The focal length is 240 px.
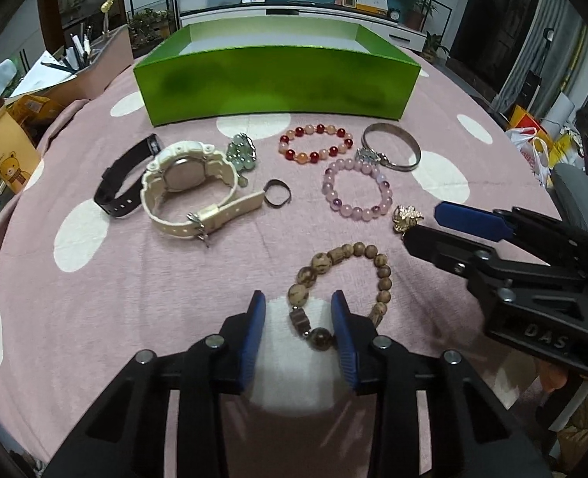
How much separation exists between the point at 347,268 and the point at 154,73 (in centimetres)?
22.9

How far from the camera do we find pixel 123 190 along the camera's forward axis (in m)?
0.161

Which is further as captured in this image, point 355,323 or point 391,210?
point 391,210

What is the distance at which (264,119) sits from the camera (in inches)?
8.25

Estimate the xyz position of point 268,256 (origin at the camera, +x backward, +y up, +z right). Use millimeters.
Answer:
(-144, -11, -15)

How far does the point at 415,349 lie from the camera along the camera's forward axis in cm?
12.1

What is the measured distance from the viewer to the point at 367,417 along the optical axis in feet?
0.332

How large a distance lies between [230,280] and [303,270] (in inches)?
1.71

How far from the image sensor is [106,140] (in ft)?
0.631

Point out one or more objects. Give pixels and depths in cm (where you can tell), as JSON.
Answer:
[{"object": "black watch", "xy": [122, 180], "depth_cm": 16.3}, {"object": "green box", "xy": [276, 84], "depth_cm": 18.6}, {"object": "brown wooden bead bracelet", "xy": [344, 285]}, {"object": "small dark ring", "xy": [277, 193]}, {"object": "white watch", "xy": [184, 184], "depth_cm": 15.4}]

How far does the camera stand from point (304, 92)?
195mm

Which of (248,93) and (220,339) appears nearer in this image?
(220,339)

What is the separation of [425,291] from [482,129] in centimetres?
33.2

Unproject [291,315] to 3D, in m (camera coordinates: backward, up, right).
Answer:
(-0.125, -0.041, -0.002)

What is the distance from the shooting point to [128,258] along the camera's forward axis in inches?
5.31

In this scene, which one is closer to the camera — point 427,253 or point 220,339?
point 220,339

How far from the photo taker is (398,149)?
0.206m

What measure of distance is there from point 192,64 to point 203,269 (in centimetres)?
17.2
